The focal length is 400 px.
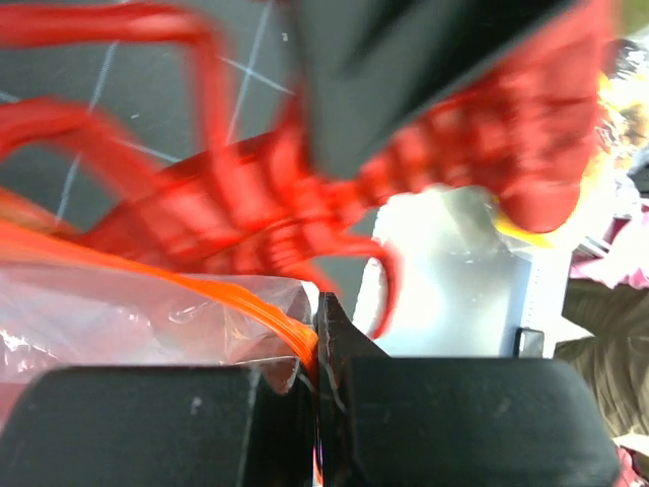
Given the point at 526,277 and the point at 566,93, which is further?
the point at 526,277

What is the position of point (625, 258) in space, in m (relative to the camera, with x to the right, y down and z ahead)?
(0.598, 0.025, 0.786)

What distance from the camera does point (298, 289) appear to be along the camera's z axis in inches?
5.06

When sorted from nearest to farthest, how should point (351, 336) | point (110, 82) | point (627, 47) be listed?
point (351, 336), point (110, 82), point (627, 47)

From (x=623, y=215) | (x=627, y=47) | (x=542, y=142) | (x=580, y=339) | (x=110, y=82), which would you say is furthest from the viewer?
(x=580, y=339)

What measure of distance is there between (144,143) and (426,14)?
0.293m

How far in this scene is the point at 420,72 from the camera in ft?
0.326

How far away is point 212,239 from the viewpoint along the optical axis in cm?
12.4

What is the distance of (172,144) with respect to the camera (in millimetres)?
339

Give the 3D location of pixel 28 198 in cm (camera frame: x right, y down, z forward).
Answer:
(-21.4, -3.4, 28.4)

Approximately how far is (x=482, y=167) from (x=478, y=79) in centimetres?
2.8

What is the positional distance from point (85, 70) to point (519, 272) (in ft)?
2.111

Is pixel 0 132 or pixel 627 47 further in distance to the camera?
pixel 627 47

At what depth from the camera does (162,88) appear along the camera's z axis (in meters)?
0.331

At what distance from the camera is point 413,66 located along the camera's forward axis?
0.099 metres

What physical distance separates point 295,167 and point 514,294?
24.86 inches

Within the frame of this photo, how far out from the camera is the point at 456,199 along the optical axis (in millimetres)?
551

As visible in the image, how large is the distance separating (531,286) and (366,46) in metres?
0.686

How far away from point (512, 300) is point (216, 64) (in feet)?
2.149

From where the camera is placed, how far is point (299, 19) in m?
0.087

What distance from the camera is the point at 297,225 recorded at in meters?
0.129

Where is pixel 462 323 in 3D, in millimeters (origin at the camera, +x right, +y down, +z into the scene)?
(199, 112, 576)

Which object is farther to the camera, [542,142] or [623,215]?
[623,215]
